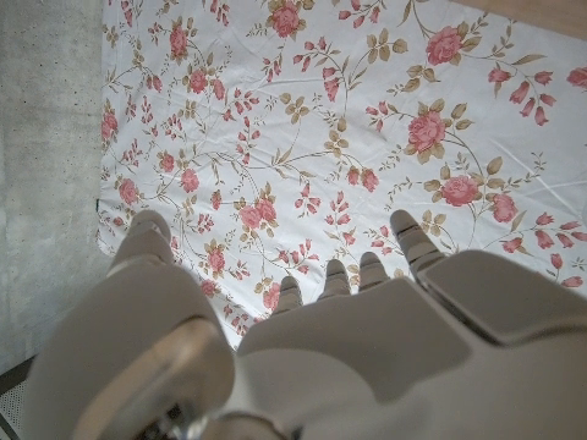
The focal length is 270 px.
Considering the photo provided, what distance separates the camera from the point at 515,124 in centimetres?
45.9

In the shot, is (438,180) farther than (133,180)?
No

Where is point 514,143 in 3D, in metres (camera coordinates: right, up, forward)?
(0.335, 0.107, 0.464)

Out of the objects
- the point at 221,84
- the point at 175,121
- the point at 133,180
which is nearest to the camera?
the point at 221,84

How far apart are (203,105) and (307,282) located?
46.8cm

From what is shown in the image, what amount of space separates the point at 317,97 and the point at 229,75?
0.218 meters

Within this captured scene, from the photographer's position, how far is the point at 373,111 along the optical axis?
1.709 feet

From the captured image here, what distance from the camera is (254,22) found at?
568 millimetres

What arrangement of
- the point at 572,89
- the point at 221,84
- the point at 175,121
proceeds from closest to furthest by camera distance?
the point at 572,89
the point at 221,84
the point at 175,121

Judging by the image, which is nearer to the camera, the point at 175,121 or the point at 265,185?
the point at 265,185

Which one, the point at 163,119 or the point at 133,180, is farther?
the point at 133,180

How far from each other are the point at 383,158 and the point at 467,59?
17.5cm

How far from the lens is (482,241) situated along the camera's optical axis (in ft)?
1.640

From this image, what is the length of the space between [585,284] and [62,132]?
130.5cm

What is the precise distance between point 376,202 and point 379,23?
28.3cm

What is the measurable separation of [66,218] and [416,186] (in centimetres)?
118.6

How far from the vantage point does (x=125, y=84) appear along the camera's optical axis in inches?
29.15

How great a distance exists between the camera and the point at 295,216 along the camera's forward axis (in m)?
0.618

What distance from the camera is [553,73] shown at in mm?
435

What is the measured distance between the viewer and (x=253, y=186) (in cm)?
64.4

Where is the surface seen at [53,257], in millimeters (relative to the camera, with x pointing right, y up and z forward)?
(-960, -137, 979)

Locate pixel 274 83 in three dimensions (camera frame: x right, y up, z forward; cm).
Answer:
(-4.3, 26.4, 57.9)

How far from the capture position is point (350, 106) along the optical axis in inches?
21.00
